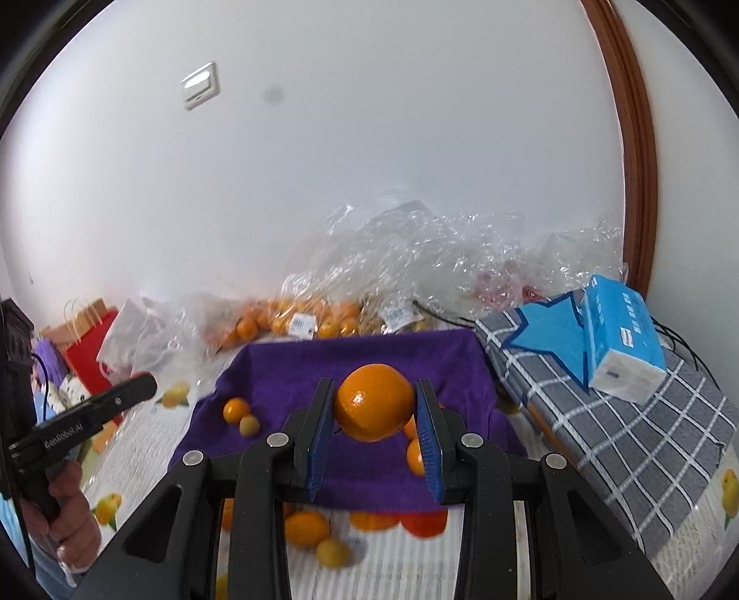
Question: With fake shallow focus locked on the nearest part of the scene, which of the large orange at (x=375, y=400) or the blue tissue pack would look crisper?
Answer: The large orange.

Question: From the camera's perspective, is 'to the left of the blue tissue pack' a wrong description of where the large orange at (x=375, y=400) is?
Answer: No.

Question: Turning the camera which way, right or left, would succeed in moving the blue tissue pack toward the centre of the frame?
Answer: Right.

